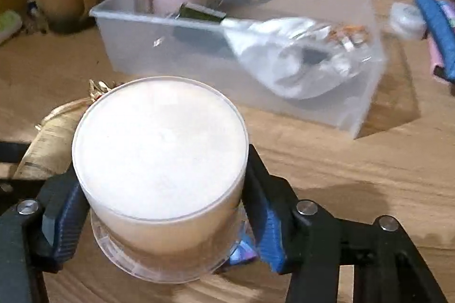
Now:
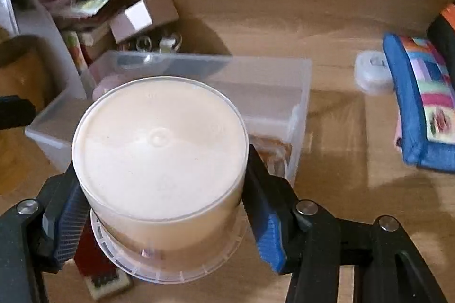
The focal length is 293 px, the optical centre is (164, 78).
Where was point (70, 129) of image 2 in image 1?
[129, 25]
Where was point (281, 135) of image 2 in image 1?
[336, 51]
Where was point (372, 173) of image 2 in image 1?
[417, 90]
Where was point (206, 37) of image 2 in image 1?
out of view
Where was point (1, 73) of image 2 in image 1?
out of view
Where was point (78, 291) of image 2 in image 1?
hidden
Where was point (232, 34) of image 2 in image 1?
out of view
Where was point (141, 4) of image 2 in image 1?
out of view
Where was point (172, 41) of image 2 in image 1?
out of view
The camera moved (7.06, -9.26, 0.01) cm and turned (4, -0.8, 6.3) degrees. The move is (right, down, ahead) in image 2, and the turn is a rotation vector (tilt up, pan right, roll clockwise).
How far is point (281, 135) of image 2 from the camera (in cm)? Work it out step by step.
Match in image 1: (336, 51)
Lens distortion: too large to triangulate
Depth: about 29.1 cm
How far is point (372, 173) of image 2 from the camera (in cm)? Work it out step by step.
Match in image 1: (417, 90)
Lens distortion: too large to triangulate
Depth: about 21.9 cm
